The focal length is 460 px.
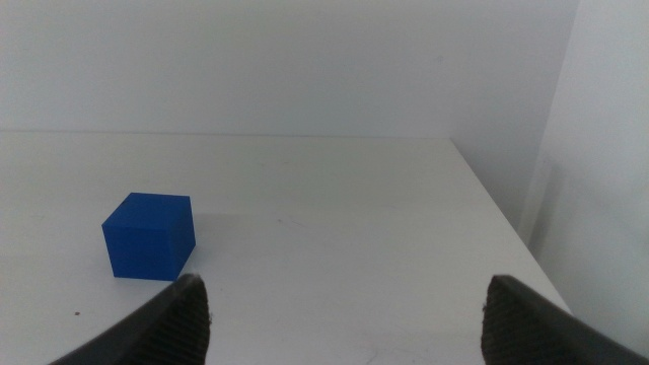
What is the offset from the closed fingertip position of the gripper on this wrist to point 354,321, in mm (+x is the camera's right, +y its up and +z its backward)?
(19, -68, -214)

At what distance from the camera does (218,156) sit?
0.582m

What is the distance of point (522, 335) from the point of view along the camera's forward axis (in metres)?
0.098

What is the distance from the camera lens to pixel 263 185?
1.699 ft

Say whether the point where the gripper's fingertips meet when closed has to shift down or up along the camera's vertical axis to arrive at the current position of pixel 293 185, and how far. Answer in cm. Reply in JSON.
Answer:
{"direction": "up", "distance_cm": 3.2}

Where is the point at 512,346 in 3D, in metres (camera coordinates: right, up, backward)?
(0.043, -0.036, -0.102)

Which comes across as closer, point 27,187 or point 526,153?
point 27,187

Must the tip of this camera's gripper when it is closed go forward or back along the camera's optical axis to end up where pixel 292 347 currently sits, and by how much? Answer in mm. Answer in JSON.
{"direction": "forward", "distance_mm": 192}

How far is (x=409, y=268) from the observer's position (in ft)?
1.284

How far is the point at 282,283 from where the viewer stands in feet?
1.213

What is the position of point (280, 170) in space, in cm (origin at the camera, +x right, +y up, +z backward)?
(-4.5, 1.7, -55.1)

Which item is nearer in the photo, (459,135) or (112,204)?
(112,204)

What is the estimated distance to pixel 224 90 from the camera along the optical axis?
2.025ft

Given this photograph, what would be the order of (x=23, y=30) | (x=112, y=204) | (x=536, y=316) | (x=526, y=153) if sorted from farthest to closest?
(x=526, y=153) → (x=23, y=30) → (x=112, y=204) → (x=536, y=316)

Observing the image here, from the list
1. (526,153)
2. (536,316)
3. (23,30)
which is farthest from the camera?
(526,153)

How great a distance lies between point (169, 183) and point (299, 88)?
0.709ft

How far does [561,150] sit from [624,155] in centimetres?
11.7

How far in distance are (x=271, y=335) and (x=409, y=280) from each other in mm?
125

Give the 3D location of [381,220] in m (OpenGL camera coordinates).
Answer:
(0.064, -0.036, -0.457)

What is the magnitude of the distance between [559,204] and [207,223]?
474 millimetres

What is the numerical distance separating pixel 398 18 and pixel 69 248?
1.478 ft

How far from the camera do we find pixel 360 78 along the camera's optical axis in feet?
2.011

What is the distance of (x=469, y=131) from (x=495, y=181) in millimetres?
97

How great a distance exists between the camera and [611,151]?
0.523m

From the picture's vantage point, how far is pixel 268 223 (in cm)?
44.8

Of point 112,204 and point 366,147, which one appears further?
point 366,147

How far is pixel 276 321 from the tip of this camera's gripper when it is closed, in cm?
22.6
